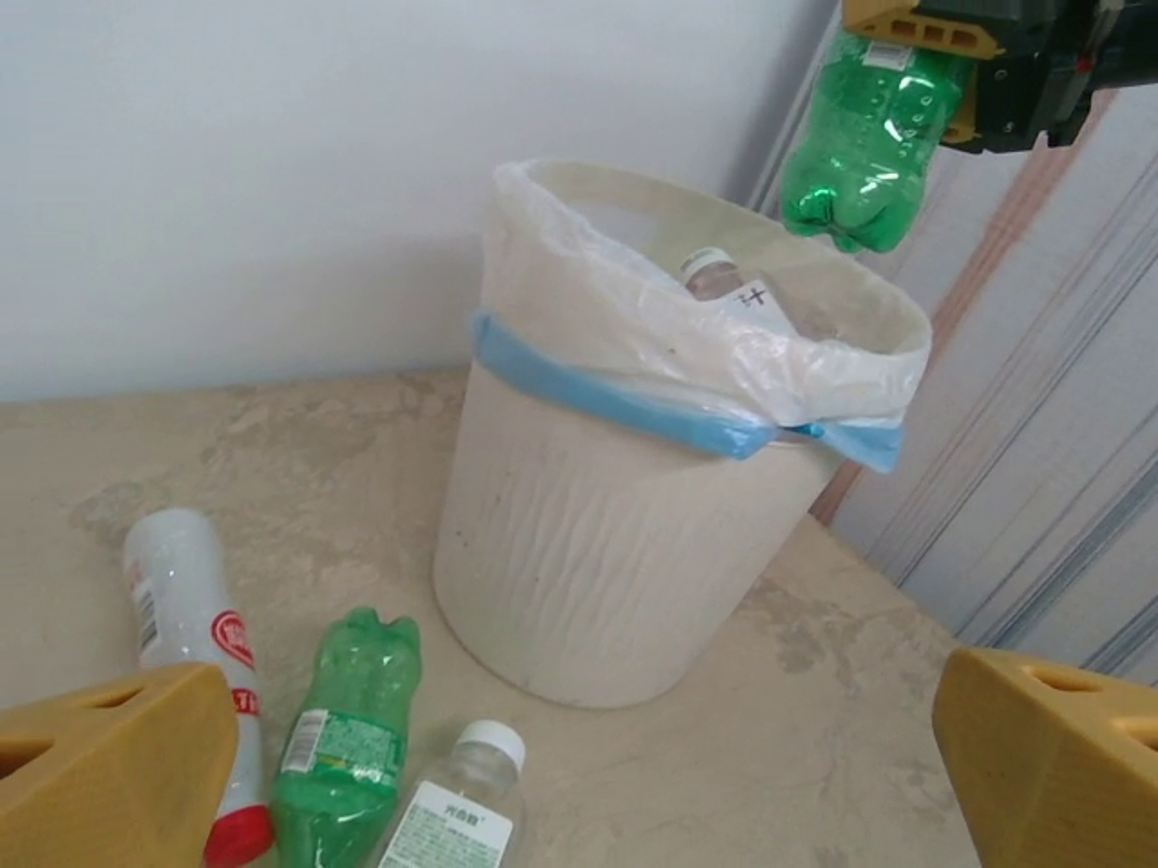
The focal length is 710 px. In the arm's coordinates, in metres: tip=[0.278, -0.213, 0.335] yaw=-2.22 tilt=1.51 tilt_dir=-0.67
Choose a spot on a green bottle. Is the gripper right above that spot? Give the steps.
Green bottle: pixel (887, 100)
Spot straight below the gripper: below the picture
Error right in the picture ≈ 0.108 m
Error up in the picture ≈ 0.258 m
Picture right, in the arm's axes = (cos(yaw), sin(yaw)) = (cos(-2.22), sin(-2.22)) = (-0.605, -0.797)
Picture up, in the arm's axes = (-sin(yaw), cos(yaw)) = (0.797, -0.605)
Move = error right × picture right + error up × picture up = 0.108 × (-0.605, -0.797) + 0.258 × (0.797, -0.605) = (0.140, -0.242) m
Goal = tip + move = (0.278, -0.213) + (0.140, -0.242) = (0.418, -0.455) m
Length of the move = √(0.140² + (-0.242)²) = 0.280 m
Lined up (within 0.02 m)? 0.280 ≥ 0.02, so no
